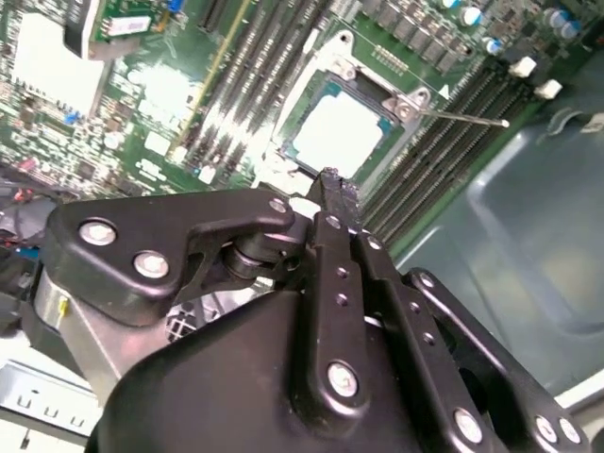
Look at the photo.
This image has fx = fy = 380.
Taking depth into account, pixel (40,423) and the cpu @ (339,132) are 297 mm apart.
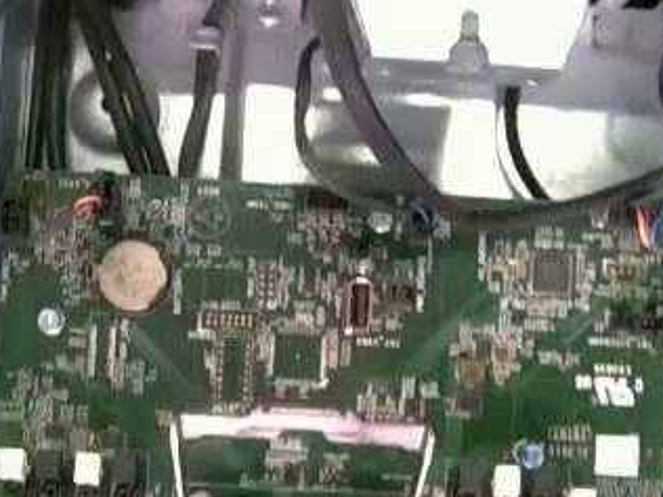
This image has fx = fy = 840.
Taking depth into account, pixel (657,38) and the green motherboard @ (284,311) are 151 mm apart.
